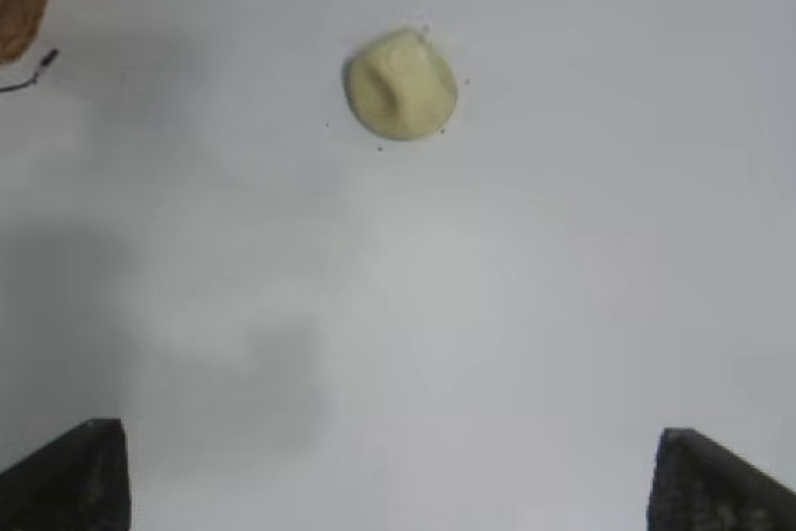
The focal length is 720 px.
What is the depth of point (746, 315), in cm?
37.3
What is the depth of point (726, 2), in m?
0.424
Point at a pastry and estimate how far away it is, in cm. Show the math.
Pixel: (400, 86)
Edge pixels: (353, 112), (448, 64)
Span in the image = √((448 - 353)² + (112 - 64)²) = 106 px
Physical span ≈ 6.0 cm
Distance = focal length × physical span / span in the image = 720 × 6.0 / 106 = 40.8 cm
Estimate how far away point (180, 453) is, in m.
0.359
